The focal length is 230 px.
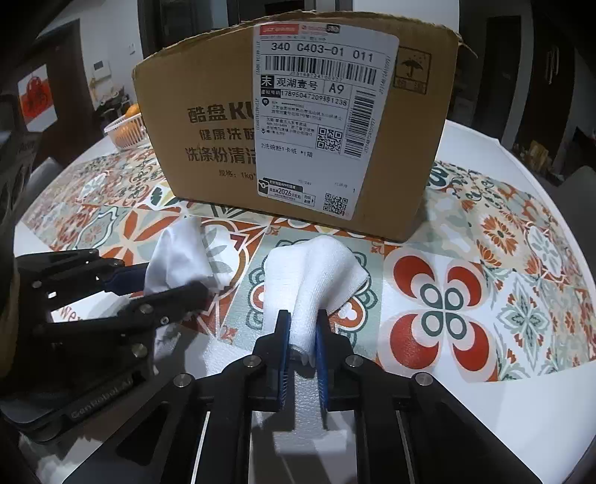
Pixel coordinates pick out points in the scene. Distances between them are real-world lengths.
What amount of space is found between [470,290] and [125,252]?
11.43 inches

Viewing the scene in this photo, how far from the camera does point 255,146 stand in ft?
0.44

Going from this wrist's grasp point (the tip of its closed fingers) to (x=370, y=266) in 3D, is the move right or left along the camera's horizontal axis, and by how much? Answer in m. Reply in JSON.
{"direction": "right", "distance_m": 0.046}

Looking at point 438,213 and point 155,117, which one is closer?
point 155,117

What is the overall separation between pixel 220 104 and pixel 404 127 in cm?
11.0

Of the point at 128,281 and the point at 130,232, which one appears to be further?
the point at 130,232

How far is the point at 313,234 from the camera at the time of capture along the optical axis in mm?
172

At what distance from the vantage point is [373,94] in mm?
88

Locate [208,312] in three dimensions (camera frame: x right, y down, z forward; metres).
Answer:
(-0.058, 0.035, 0.133)

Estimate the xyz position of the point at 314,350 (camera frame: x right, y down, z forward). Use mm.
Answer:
(6, 46, 106)

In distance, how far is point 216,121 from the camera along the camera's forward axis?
12.6 centimetres

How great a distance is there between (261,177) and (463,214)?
0.19m

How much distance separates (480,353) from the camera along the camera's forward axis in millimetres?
104

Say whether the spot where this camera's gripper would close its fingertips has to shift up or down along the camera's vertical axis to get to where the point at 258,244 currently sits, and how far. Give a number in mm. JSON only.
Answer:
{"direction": "up", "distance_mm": 45}

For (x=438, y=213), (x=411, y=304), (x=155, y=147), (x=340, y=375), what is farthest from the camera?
(x=438, y=213)

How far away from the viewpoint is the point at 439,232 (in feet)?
0.56

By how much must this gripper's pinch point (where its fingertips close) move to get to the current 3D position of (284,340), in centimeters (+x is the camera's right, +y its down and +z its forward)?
(-0.9, 0.0, -3.5)

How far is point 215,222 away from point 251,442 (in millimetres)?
166

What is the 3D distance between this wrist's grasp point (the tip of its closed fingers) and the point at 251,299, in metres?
0.04

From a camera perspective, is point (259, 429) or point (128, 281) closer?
point (259, 429)

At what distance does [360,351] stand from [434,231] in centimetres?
12.3

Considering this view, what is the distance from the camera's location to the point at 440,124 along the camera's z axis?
0.284ft

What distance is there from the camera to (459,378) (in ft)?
0.32

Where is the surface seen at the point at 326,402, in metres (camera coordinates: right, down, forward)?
(0.009, 0.050, 0.067)

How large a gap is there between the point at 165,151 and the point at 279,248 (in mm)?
135

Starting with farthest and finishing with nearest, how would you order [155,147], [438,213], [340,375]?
1. [438,213]
2. [155,147]
3. [340,375]

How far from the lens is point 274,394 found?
0.07 m
